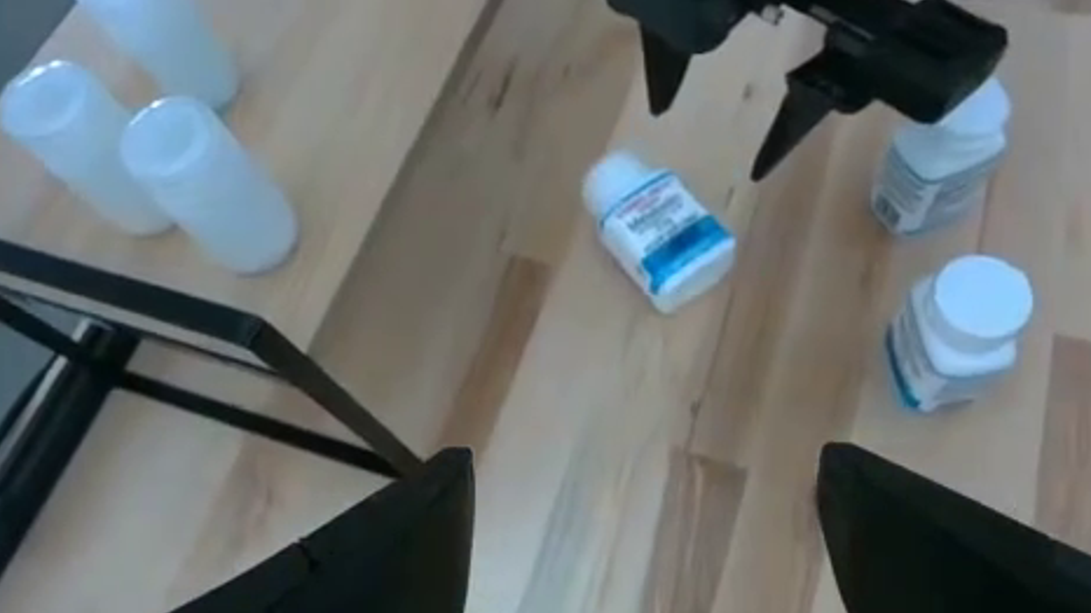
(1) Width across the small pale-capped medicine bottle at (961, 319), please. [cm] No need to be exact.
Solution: 5 cm
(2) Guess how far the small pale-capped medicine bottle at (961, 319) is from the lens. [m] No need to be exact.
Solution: 0.31 m
